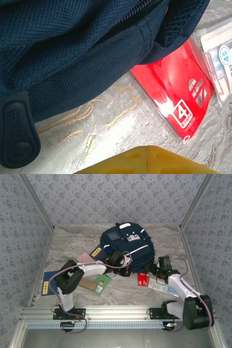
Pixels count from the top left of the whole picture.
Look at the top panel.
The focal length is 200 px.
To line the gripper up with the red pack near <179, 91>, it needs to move 29 mm right.
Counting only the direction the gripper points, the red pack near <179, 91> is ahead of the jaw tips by 89 mm.
